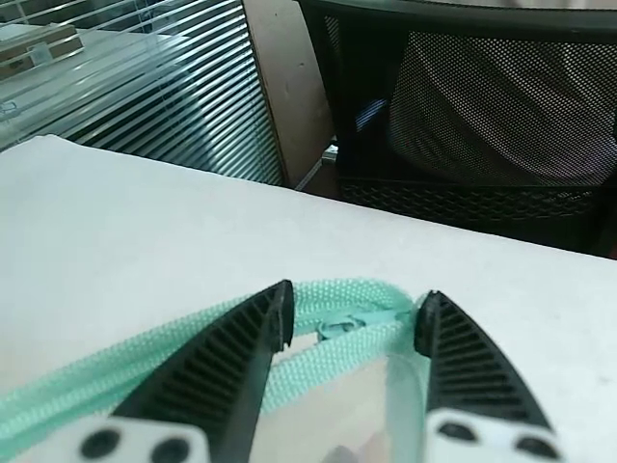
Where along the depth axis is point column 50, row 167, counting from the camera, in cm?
Estimated at 41.7 cm.

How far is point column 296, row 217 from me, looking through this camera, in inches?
I'd say 14.4 in.

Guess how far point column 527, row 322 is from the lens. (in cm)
I'd say 29.8 cm.

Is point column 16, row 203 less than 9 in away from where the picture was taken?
no

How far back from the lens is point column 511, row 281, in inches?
The camera is 12.5 in from point column 511, row 281.

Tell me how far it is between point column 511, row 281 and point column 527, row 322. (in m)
Straight line: 0.033 m.

